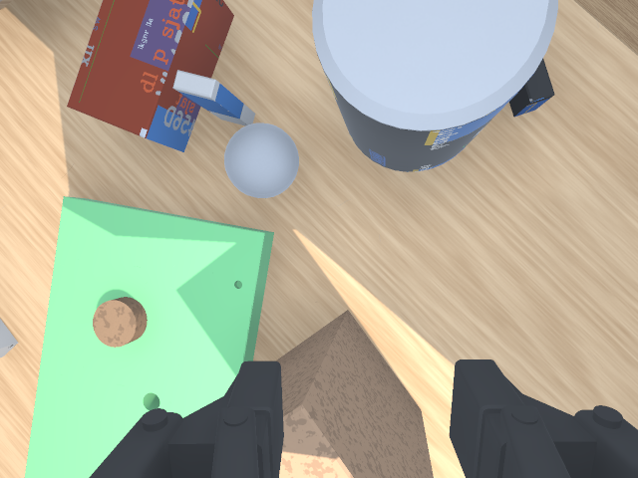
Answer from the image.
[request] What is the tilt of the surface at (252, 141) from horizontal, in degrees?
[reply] 20
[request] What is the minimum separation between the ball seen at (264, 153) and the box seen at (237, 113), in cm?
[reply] 0.6
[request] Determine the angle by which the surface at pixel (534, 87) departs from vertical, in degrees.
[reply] 90
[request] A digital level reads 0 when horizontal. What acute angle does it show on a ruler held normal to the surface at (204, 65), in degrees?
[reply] 0
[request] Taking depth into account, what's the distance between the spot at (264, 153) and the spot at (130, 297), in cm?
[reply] 11.6
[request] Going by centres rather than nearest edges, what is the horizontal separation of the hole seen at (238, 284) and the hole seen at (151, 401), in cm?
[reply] 8.6
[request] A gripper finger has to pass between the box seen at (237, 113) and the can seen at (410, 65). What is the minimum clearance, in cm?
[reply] 5.2
